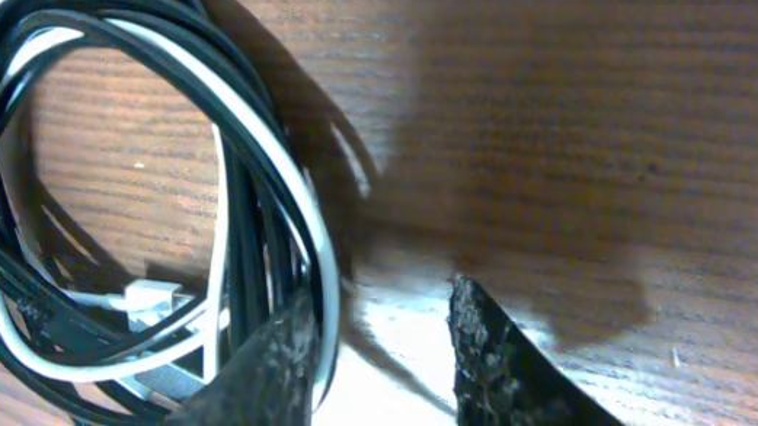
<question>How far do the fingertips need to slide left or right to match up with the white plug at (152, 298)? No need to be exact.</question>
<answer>0.06 meters left to line up with the white plug at (152, 298).</answer>
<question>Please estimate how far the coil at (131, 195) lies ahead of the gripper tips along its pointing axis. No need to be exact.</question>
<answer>Still 0.04 meters.</answer>
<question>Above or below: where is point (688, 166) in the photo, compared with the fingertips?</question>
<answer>Point (688, 166) appears above the fingertips in the photo.</answer>
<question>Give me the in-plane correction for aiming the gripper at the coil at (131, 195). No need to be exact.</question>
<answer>Shift 0.06 meters left and 0.01 meters up.</answer>
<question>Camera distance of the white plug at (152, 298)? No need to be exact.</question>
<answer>It's roughly 0.12 meters from the lens.</answer>
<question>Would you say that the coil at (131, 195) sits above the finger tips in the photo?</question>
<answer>Yes.</answer>
